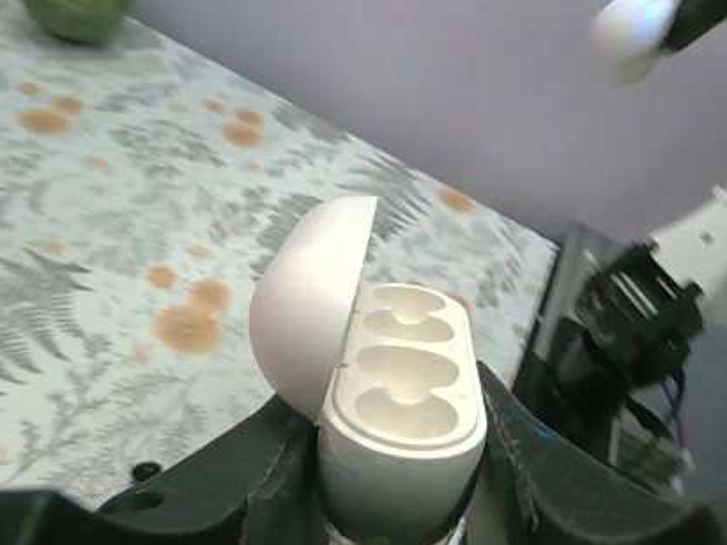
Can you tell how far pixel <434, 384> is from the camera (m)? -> 0.105 meters, roughly.
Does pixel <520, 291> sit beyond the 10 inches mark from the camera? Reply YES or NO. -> YES
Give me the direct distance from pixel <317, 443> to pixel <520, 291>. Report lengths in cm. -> It's about 60.2 centimeters.
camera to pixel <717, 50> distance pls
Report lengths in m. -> About 0.658 meters.
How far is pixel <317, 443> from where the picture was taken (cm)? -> Approximately 10.1 centimeters.
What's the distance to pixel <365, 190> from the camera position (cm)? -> Close to 72.1 centimeters.
